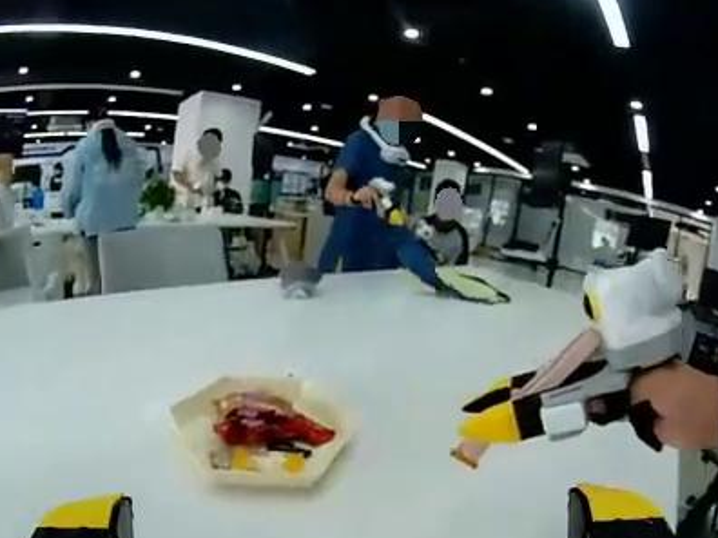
The point at (29, 249) lies at roughly 47.2 in from the camera.
The camera's distance to the point at (327, 397) comes out to 18.9 in.
Depth comparison of the point at (298, 269) and the point at (53, 493): the farther is the point at (298, 269).
The depth gap between the point at (392, 470) and the farther point at (481, 183) is 219.4 in.
The point at (392, 470) lies at a distance from the point at (53, 493) of about 14.7 in.
The point at (421, 508) appears at a camera distance of 13.0 in.
The point at (29, 249) and the point at (298, 269) sit about 48.9 in from each other.
